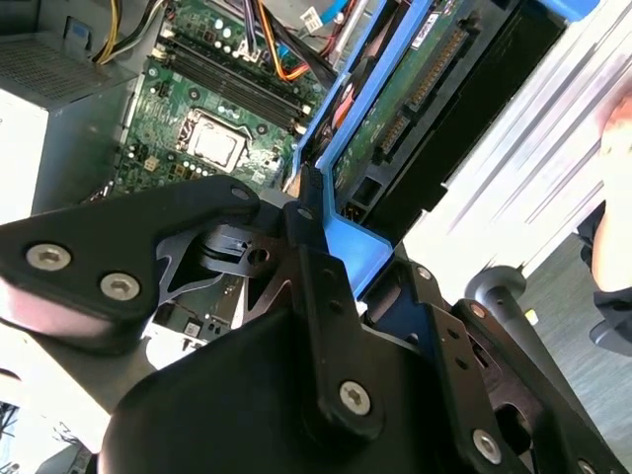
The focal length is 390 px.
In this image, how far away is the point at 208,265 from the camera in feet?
0.34

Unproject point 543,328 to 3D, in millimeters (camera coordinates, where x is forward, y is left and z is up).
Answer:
(1682, -993, -406)

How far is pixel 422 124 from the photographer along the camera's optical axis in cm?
12.0

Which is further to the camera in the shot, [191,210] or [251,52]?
[251,52]

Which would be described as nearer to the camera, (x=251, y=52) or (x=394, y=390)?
(x=394, y=390)

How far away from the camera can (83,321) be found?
2.42 inches

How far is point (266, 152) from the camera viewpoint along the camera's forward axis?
42.0 centimetres

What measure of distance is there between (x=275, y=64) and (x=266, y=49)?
38mm

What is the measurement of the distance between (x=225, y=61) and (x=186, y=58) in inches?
1.55

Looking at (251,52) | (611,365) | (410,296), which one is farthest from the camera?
(611,365)

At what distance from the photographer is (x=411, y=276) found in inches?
4.70

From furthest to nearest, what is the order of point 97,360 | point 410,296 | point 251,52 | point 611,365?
point 611,365
point 251,52
point 410,296
point 97,360

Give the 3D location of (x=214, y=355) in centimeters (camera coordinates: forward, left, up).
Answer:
(6.7, 1.7, -2.1)

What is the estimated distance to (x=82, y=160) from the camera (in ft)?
1.17

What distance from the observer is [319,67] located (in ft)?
1.03

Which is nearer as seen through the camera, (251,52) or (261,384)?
(261,384)

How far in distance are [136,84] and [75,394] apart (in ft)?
1.33

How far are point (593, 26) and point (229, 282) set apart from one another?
0.45m

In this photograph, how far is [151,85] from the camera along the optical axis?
0.39 m

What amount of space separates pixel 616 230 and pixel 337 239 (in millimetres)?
517

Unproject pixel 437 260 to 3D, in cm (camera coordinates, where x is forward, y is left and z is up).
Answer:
(50.7, -16.0, -3.3)

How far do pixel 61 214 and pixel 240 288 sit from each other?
0.37 m

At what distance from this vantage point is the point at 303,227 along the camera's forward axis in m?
0.11
